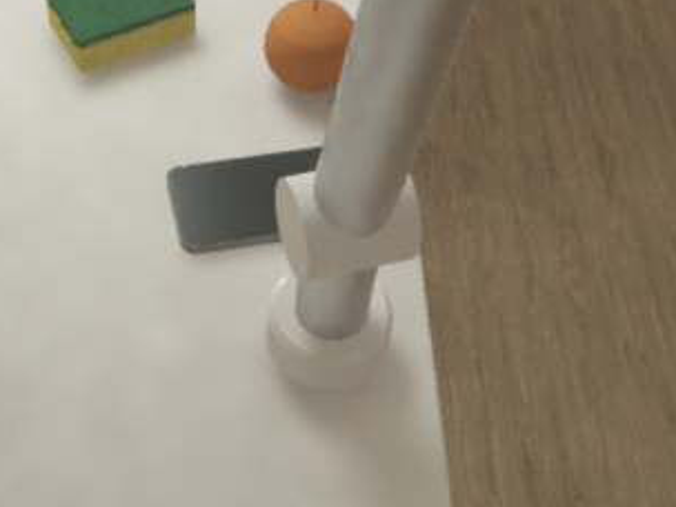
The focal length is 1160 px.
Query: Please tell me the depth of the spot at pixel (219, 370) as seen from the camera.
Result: About 28.5 in from the camera.
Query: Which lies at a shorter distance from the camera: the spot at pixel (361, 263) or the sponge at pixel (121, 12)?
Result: The nearer one is the spot at pixel (361, 263).
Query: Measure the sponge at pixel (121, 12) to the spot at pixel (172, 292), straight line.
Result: Looks like 9.4 in.
